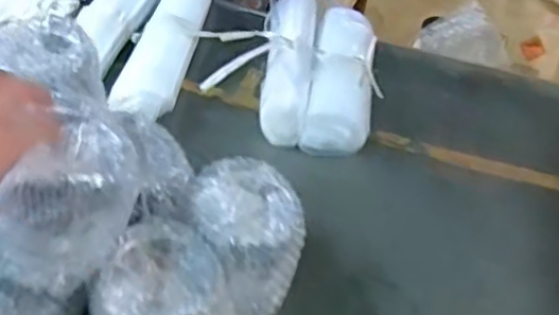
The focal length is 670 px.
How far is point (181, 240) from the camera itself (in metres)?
0.588

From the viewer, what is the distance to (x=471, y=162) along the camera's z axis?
0.827m

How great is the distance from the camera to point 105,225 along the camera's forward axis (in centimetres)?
52.3

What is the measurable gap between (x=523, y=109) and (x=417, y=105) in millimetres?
139

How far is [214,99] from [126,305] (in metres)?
0.411

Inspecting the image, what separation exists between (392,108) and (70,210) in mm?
499

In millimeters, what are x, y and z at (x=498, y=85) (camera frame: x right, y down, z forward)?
(294, -97, 917)

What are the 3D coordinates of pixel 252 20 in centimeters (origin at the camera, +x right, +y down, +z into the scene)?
(-3.9, -19.7, 97.1)

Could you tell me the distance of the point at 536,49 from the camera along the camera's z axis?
4.430 feet

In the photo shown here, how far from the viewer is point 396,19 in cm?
139.0

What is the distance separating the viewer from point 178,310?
0.522 metres

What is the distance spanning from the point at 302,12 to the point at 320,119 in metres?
0.168

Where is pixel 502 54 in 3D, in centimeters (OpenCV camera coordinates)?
(43.3, -20.0, 132.8)

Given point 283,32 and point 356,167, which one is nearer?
point 356,167

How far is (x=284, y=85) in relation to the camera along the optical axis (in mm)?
782

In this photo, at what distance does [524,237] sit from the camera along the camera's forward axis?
0.742 meters

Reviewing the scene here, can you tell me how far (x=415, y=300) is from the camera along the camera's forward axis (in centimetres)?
66.3

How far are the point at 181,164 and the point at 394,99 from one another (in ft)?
1.121

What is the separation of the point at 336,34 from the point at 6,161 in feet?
1.812
